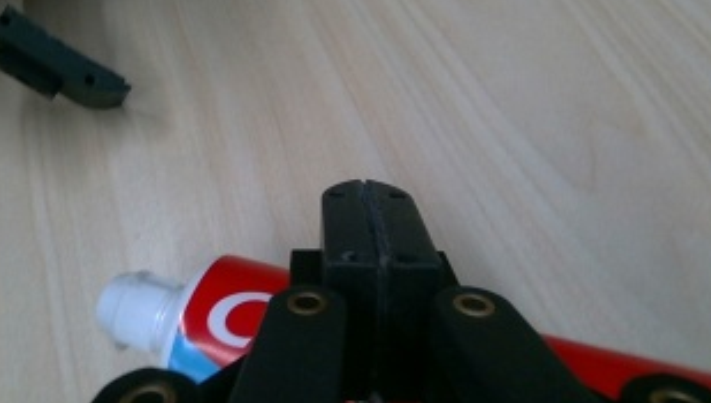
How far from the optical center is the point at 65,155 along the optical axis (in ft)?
0.54

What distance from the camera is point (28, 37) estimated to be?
13.6 centimetres

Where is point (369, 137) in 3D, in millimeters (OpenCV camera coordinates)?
(4, -20, 156)

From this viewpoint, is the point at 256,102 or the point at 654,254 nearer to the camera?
the point at 654,254

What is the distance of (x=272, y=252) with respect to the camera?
0.14 m

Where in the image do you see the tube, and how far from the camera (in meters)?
[217,314], 0.088 meters

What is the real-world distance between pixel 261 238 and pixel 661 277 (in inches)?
4.16

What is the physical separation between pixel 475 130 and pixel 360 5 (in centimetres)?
6.3

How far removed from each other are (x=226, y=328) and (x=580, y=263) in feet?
0.31

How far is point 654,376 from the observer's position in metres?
0.06

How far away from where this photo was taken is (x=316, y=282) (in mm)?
84

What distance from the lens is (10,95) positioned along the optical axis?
0.18 meters

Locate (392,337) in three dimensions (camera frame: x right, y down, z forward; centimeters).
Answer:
(0.5, 2.1, 7.9)

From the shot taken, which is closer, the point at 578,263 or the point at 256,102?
the point at 578,263

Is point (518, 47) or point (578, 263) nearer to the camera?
point (578, 263)

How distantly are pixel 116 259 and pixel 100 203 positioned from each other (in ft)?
0.07

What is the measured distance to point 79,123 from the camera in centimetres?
16.8

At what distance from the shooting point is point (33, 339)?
0.459ft
